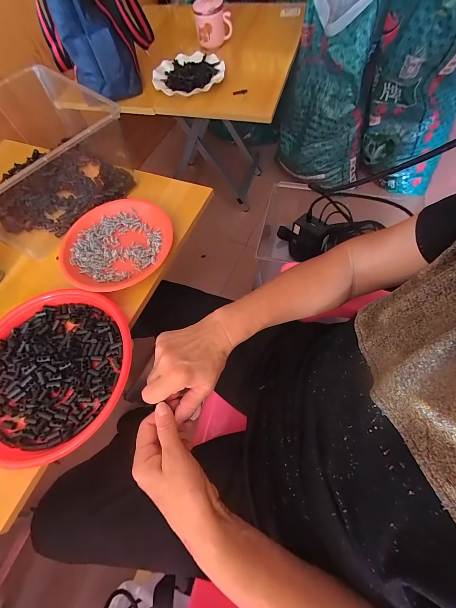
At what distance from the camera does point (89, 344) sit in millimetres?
396

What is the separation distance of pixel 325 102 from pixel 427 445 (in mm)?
943

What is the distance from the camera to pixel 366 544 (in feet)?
0.705

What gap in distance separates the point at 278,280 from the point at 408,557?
0.911ft

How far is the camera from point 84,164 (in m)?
0.593

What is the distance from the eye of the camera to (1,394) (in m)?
0.379

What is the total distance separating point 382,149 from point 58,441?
1.173 meters

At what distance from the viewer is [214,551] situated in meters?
0.223

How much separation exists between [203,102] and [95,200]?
1.296 feet

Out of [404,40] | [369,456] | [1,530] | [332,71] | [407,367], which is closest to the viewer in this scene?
[407,367]

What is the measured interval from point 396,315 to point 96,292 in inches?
16.01

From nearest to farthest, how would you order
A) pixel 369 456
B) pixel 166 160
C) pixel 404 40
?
1. pixel 369 456
2. pixel 404 40
3. pixel 166 160

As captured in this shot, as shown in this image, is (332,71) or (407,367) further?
(332,71)

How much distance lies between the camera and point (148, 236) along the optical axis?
1.595ft

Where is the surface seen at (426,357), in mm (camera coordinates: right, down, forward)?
(157, 42, 212)

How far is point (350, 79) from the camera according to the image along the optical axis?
2.351 feet

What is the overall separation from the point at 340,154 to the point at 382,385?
965 millimetres

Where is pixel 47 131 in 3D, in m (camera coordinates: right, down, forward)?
(-0.470, -0.450, 0.700)

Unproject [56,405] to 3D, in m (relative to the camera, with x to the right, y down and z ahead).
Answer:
(-0.235, 0.138, 0.367)

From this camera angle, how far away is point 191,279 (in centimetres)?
100.4

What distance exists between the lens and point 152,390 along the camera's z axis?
11.71 inches

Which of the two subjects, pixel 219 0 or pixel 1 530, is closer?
pixel 1 530

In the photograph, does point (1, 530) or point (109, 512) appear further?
point (109, 512)
